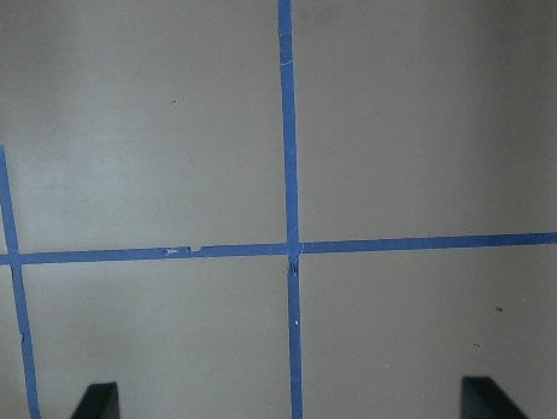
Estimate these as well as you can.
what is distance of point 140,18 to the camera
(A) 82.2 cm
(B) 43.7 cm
B

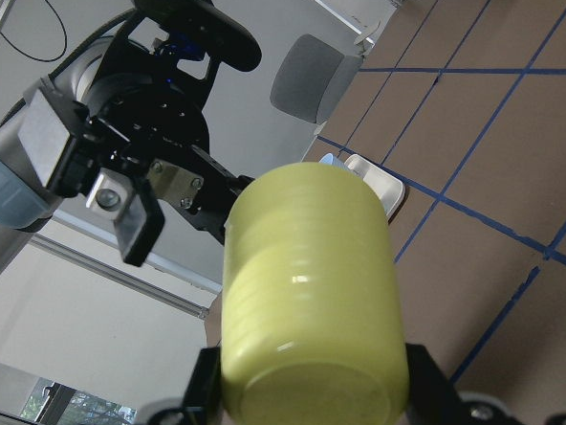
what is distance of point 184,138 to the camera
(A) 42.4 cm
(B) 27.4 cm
B

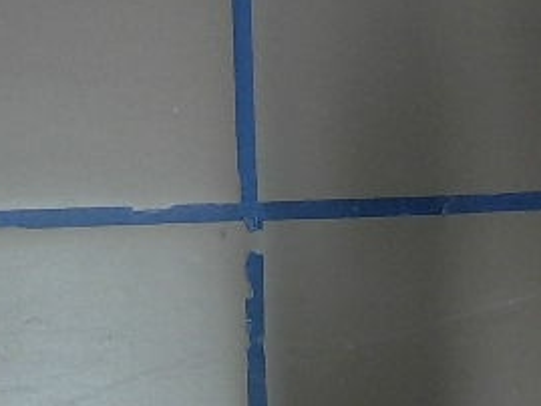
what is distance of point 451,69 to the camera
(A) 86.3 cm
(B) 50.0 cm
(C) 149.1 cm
B

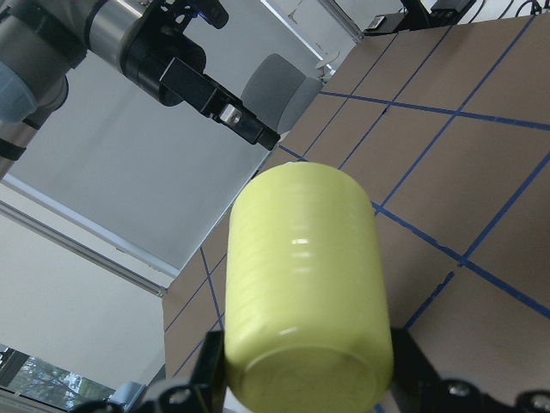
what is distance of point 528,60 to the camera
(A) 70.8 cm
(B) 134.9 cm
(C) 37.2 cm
A

